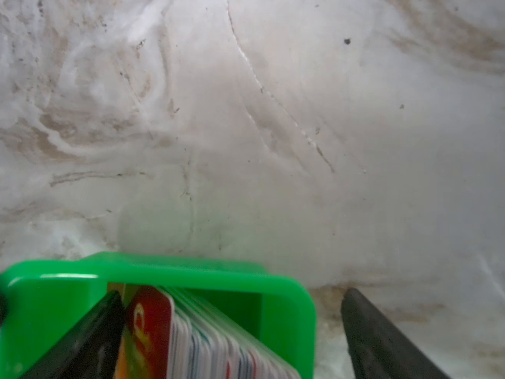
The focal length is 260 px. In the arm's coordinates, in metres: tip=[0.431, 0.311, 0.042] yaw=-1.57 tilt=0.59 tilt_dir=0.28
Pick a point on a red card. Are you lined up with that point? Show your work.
Red card: pixel (150, 328)
Where the gripper would land: (236, 304)
Error right in the image ≈ -0.022 m
Error up in the image ≈ 0.000 m
Image right, in the arm's axes = (cos(yaw), sin(yaw)) = (cos(-1.57), sin(-1.57)) = (0.001, -1.000)
Image up, in the arm's axes = (-sin(yaw), cos(yaw)) = (1.000, 0.001)
Move = error right × image right + error up × image up = -0.022 × (0.001, -1.000) + 0.000 × (1.000, 0.001) = (0.000, 0.022) m
New position = tip + move = (0.431, 0.311) + (0.000, 0.022) = (0.431, 0.333) m
Length of the move = √(0.000² + 0.022²) = 0.022 m
Lined up (within 0.02 m)? 0.022 ≥ 0.02, so no
